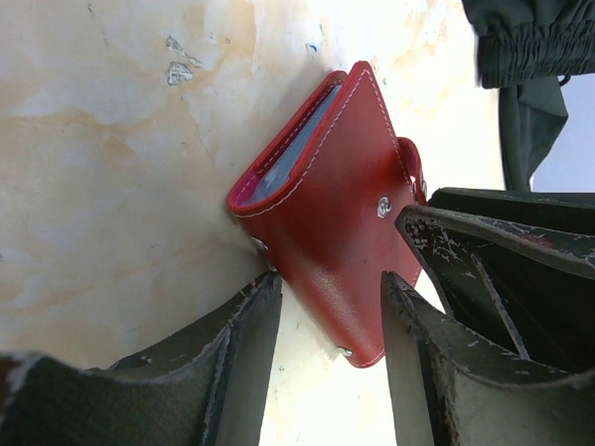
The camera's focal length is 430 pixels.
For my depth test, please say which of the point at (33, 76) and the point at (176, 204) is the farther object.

The point at (176, 204)

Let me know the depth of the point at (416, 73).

8.7 inches

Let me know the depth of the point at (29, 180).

3.7 inches

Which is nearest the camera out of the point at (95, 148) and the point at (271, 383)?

The point at (95, 148)

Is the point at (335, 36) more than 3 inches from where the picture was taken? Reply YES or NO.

YES

